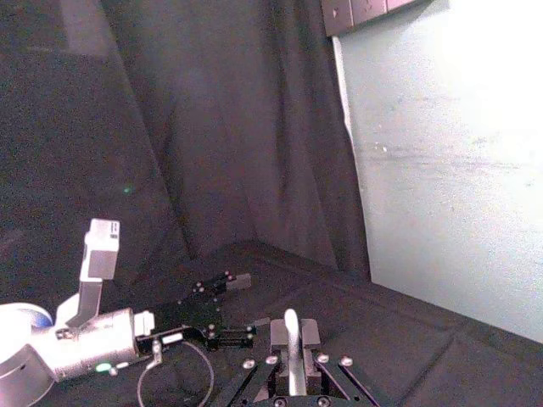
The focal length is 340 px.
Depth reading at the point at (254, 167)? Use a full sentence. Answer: Measured from the camera, the point at (254, 167) is 886 mm away.
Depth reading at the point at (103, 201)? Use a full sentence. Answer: Measured from the camera, the point at (103, 201) is 737 mm away.
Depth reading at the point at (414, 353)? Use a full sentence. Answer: Measured from the camera, the point at (414, 353) is 427 mm away.
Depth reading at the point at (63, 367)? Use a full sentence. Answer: Measured from the camera, the point at (63, 367) is 335 mm away.
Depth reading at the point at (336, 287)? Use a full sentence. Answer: Measured from the camera, the point at (336, 287) is 608 mm away.
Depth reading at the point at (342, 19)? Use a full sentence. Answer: Measured from the camera, the point at (342, 19) is 771 mm away.
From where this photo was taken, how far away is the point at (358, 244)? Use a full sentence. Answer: The point at (358, 244) has a depth from the camera of 949 mm.
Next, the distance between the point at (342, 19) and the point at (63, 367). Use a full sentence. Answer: Taking depth into account, the point at (342, 19) and the point at (63, 367) are 827 mm apart.
